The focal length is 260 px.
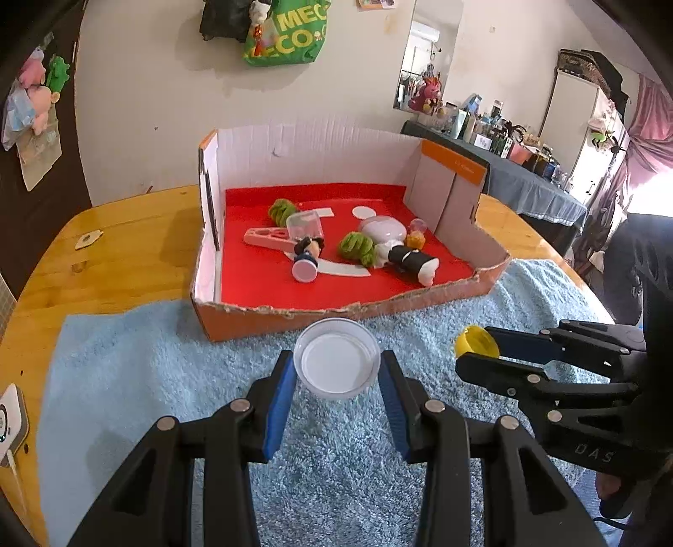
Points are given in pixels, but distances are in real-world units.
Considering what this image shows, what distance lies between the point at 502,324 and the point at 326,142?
29.2 cm

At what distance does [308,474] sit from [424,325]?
0.483 ft

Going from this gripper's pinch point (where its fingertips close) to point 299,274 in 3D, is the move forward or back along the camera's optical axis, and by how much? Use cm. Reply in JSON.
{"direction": "forward", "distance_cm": 8.3}

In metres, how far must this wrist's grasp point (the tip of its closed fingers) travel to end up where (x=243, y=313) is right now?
0.061

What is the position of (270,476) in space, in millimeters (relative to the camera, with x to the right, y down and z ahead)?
(-38, 104, 115)

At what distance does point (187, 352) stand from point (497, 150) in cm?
157.0

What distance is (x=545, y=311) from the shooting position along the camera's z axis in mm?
235

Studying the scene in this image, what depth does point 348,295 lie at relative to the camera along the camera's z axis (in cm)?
21.8

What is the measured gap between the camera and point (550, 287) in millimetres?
290

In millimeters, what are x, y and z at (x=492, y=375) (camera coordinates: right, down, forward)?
(82, 44, 113)

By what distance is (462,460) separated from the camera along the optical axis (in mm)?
52

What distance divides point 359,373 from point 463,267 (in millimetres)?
201

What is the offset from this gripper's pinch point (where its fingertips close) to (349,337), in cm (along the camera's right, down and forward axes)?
(0.6, -1.2, 0.0)

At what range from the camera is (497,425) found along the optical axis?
6.4 cm

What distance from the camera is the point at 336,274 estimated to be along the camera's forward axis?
235 millimetres

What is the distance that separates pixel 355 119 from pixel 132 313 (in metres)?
1.341

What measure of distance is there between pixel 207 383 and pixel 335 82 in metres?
1.339

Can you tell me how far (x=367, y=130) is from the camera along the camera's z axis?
0.286 meters

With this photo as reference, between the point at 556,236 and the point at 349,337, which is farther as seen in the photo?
the point at 556,236

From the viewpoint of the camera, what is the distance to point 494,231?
388 millimetres

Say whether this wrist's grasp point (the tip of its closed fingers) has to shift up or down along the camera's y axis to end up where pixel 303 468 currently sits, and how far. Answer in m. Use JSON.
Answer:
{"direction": "down", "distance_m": 0.066}

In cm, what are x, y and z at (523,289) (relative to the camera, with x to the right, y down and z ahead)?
(23.9, -0.3, 26.9)

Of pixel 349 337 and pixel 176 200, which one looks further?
pixel 176 200

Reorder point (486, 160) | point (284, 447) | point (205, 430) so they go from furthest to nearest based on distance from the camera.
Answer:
point (486, 160), point (284, 447), point (205, 430)

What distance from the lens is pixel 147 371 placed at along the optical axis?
0.141 metres

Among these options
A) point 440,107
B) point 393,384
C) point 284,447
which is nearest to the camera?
point 393,384

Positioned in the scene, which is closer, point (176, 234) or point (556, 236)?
point (176, 234)
